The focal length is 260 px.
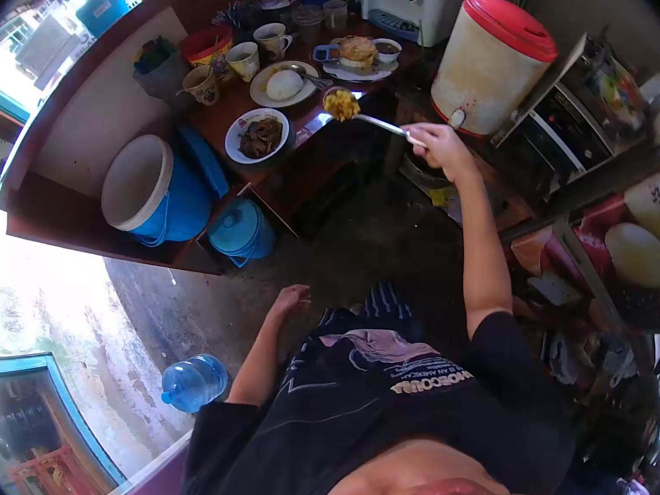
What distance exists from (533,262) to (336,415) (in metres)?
0.853

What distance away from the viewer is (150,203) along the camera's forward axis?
23.44 inches

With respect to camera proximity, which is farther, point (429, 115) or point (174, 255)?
point (174, 255)

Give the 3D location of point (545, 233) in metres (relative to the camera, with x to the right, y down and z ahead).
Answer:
(0.661, -0.049, 0.611)

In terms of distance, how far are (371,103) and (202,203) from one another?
0.690 meters

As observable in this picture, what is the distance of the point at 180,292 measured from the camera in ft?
4.713

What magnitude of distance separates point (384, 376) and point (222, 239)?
1.010 meters

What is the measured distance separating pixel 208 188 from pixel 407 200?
92.1cm

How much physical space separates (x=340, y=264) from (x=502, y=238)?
0.783m

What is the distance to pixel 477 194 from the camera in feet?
1.062

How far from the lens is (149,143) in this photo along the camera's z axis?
621mm

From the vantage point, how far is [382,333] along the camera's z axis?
0.413 m

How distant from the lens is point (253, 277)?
4.711ft

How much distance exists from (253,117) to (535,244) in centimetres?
91.6

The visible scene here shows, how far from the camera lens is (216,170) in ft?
2.559

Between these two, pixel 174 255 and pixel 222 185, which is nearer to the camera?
pixel 222 185

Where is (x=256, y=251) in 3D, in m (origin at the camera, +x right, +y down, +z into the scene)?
(-0.337, 0.017, 1.179)

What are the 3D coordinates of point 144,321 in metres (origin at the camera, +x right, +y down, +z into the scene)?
(-1.182, 0.461, 1.330)

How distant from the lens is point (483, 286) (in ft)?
1.119

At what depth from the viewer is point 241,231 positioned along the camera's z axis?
43.01 inches
